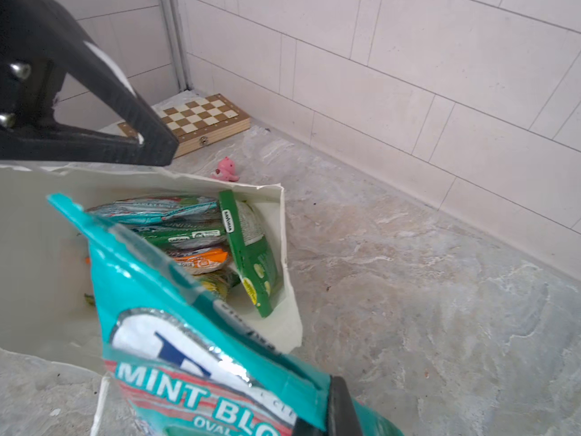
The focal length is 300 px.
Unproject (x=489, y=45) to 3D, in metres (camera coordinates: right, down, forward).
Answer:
(0.305, -0.245, 0.432)

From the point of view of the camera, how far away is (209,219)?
1.205 ft

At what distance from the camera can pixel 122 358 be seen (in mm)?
106

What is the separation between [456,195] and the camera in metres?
0.586

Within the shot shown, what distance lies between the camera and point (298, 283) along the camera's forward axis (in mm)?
471

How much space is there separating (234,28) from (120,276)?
28.77 inches

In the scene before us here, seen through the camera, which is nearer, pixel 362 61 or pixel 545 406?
pixel 545 406

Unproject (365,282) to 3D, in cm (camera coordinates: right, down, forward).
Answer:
(12.3, 9.9, 47.6)

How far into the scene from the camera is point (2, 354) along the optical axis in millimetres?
399

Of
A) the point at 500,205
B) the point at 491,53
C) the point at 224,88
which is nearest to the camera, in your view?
the point at 491,53

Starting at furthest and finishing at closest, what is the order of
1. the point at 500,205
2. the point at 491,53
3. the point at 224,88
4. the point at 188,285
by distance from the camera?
the point at 224,88
the point at 500,205
the point at 491,53
the point at 188,285

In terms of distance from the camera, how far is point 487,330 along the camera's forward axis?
42.9cm

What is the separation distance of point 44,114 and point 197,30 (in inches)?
28.24

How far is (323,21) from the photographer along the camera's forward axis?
0.568 m

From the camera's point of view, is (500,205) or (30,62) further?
(500,205)

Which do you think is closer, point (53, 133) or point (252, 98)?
point (53, 133)

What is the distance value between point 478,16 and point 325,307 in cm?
46.5

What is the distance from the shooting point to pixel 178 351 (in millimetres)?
96

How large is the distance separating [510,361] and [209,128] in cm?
67.7

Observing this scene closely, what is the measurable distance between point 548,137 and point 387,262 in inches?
12.63

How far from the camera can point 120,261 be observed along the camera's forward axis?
0.097m

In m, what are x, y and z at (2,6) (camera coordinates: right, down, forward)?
(-0.103, -0.073, 0.125)

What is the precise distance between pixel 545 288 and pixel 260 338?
2.021ft
